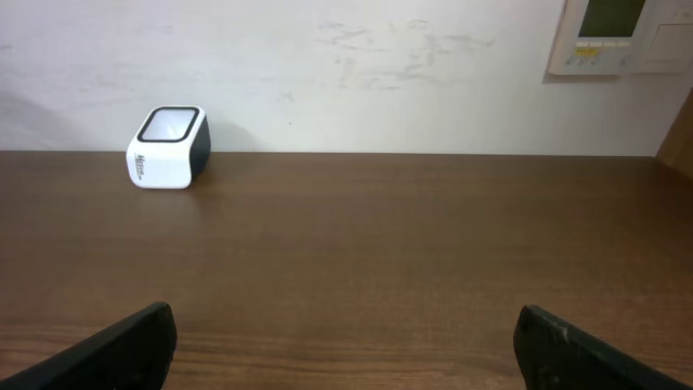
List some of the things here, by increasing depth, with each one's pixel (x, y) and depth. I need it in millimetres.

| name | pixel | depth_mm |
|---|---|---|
| white wall thermostat | [172, 145] | 490 |
| white wall thermostat | [593, 37] | 554 |

